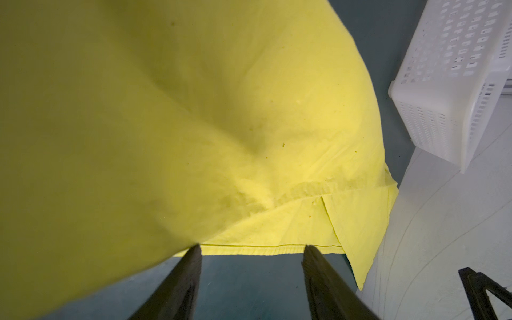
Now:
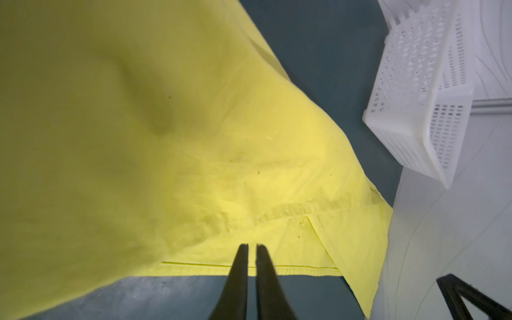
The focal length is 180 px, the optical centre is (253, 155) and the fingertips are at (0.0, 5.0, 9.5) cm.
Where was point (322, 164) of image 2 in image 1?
[351, 139]
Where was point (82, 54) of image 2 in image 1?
out of view
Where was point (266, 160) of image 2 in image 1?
[293, 130]
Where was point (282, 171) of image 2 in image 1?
[308, 145]
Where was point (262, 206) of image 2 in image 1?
[282, 186]
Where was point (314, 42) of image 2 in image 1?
out of view
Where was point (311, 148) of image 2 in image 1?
[344, 119]
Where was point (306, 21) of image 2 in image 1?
out of view
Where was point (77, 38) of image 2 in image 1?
out of view
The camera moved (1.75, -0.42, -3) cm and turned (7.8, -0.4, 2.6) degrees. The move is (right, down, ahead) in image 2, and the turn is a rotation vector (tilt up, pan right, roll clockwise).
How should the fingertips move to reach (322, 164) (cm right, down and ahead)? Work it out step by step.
In image 1: (351, 139)
Lens distortion: small
With the camera's turn undone = (351, 139) rotated by (-7.8, 0.4, -2.6) degrees = (352, 159)
Shift in x = 352 - 322 = 30 px
Pixels from centre = 352 - 253 = 99 px
Depth = (focal length * move right - pixels from centre * move ahead) / shift = (180 * 1.75 - 99 * (-3)) / 30 = (315 - (-297)) / 30 = 612 / 30 = 20.4 cm
Right of the camera = (x - centre x) * depth / focal length = (322 - 253) * 20.4 / 180 = 7.8 cm
Down from the camera = (y - centre y) * depth / focal length = (164 - 155) * 20.4 / 180 = 1.0 cm
Offset = (right, down, depth) - fingertips = (7.8, 1.0, 20.4) - (0.0, 5.0, 9.5) = (7.8, -4.0, 10.9) cm
Between the fingers? no
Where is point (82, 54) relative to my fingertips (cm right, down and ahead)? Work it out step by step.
In image 1: out of view, so can't triangulate
Estimated depth ≈ 11.2 cm
Right of the camera ≈ -10.7 cm
Down from the camera ≈ -5.9 cm
Offset = (right, down, depth) - fingertips = (-10.7, -5.9, 11.2) - (0.0, 5.0, 9.5) = (-10.7, -10.9, 1.7) cm
Between the fingers? no
